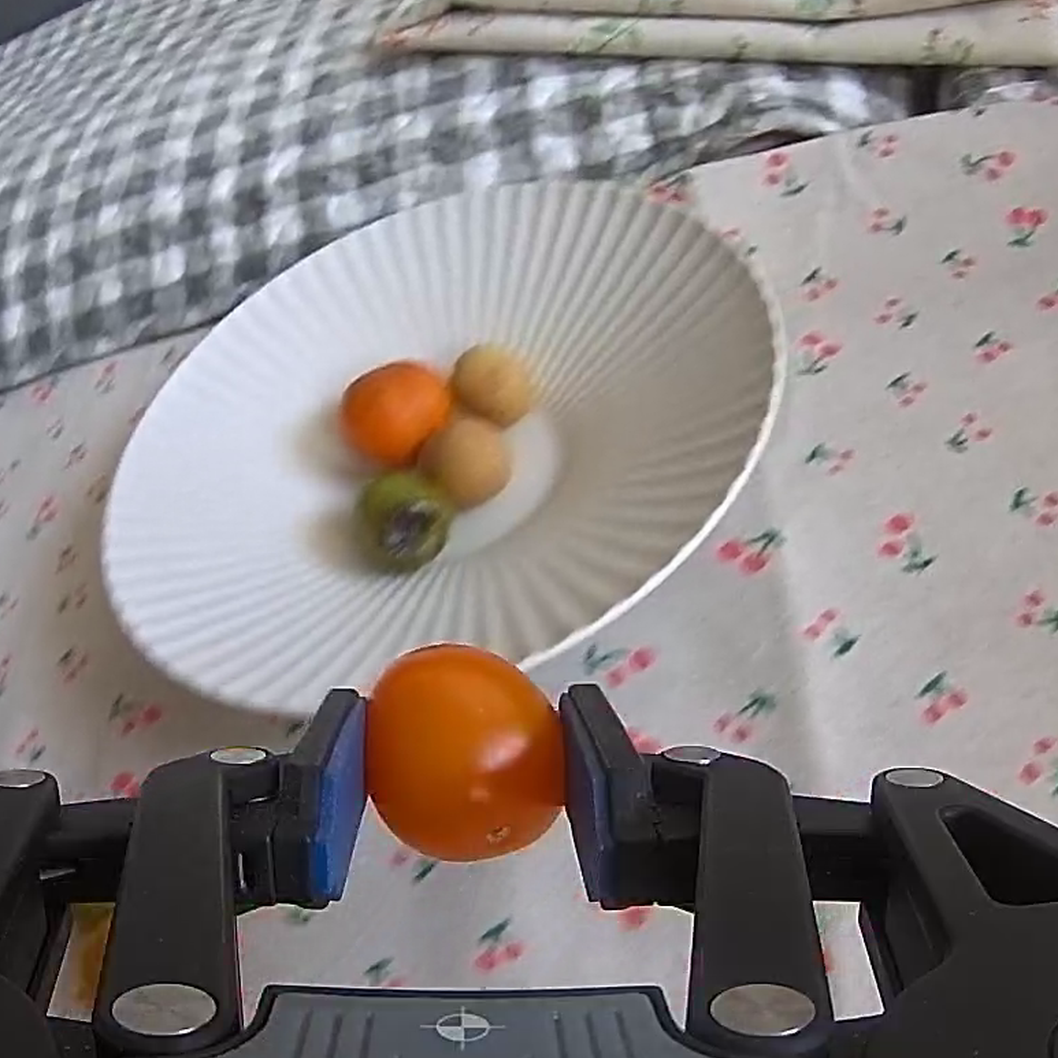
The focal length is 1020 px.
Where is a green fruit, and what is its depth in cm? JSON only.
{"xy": [405, 520], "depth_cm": 29.7}
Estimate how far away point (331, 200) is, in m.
0.434
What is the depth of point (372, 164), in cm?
43.2
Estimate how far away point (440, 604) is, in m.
0.283
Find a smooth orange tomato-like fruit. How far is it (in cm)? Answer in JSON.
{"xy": [460, 753], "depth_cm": 12.7}
